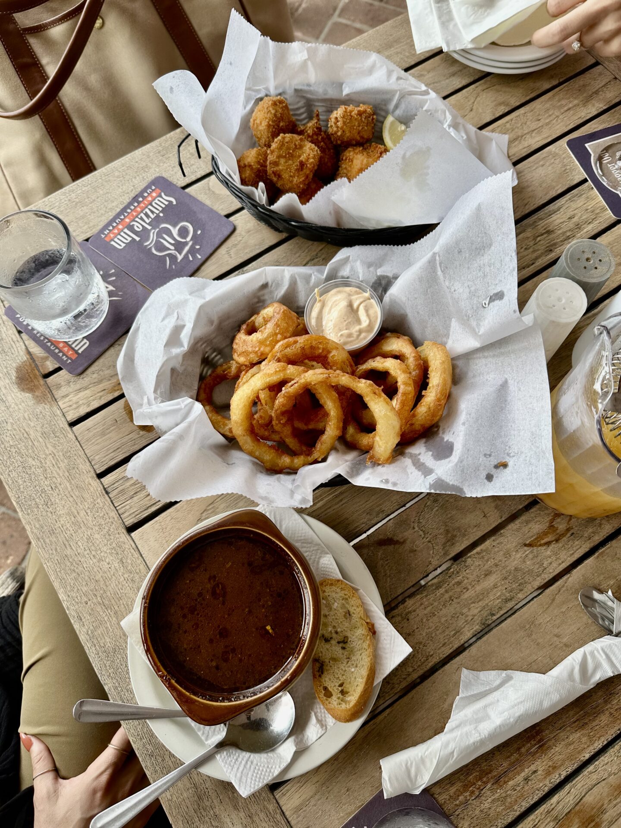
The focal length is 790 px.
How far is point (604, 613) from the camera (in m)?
0.623
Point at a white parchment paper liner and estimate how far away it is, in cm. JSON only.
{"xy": [412, 305], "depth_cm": 69.7}
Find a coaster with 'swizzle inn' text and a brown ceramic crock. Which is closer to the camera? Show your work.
Coaster with 'swizzle inn' text: pixel (161, 233), depth ≈ 78.6 cm
Brown ceramic crock: pixel (287, 673), depth ≈ 53.6 cm
Compare the depths: 53.6 < 78.6
Closer to the camera: brown ceramic crock
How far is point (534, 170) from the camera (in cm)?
79.6
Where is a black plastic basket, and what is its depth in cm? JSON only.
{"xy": [321, 230], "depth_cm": 71.2}
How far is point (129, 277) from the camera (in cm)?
77.2
